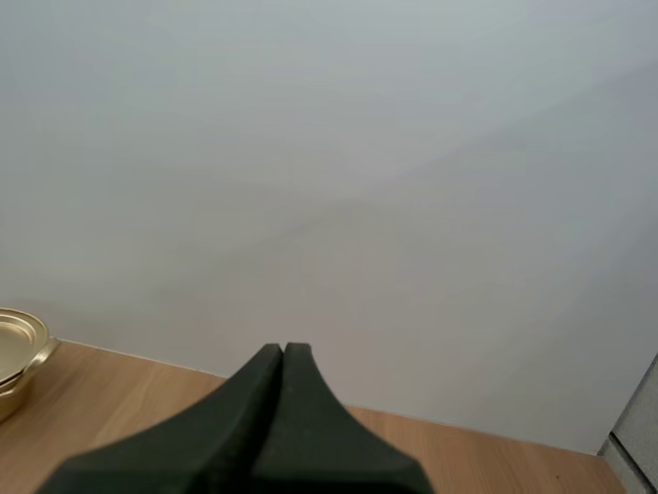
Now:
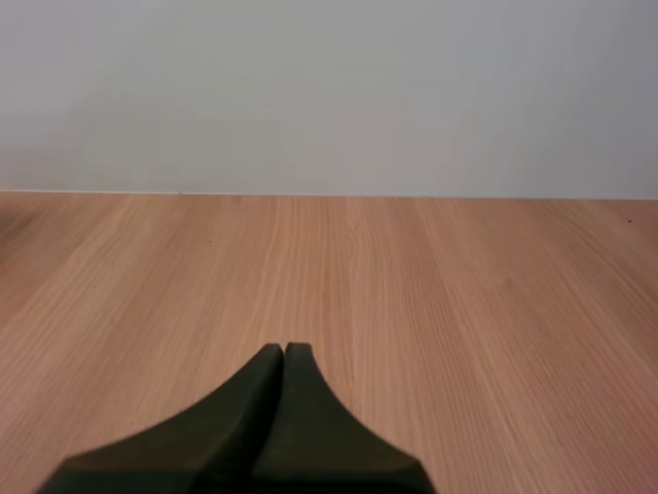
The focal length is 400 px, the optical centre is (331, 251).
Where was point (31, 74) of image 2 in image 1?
[113, 271]
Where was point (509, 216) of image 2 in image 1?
[459, 451]
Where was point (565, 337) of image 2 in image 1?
out of view
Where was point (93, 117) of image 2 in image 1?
[147, 305]
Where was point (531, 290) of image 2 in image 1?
out of view
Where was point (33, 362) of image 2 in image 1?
out of view
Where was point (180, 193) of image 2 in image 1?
[197, 370]
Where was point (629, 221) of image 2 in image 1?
[557, 477]
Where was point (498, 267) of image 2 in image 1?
out of view
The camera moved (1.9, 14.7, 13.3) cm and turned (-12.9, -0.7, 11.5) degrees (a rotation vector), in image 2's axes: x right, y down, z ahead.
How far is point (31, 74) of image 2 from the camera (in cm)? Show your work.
Same point in image 1: (113, 271)
Lens distortion: small
Without the rotation = (113, 271) rotated by (12.9, 0.7, -11.5) degrees = (118, 224)
Shift in y = 224 - 74 = 150 px
Pixels from centre = 224 - 251 = -27 px
Depth = (focal length * move down - pixels from centre * move ahead) / shift = (400 * 14.7 - (-27) * 13.3) / 150 = (5880 - (-359.1)) / 150 = 6239.1 / 150 = 41.6 cm
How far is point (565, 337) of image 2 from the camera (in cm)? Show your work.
Same point in image 1: out of view, so can't triangulate
Depth: about 30.3 cm
